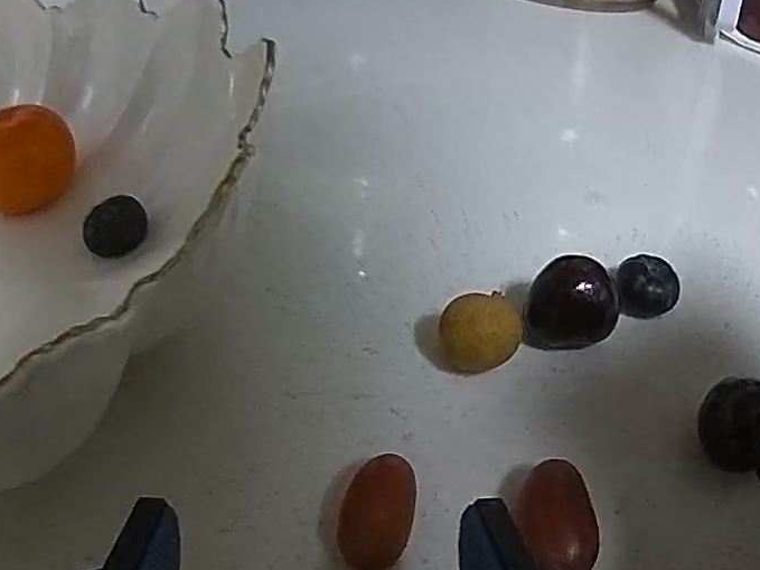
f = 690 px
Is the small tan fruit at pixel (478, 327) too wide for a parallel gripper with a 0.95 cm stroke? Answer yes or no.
Yes.
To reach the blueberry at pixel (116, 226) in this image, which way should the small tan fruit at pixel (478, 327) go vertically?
up
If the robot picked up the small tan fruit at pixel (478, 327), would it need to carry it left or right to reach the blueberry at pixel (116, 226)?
left
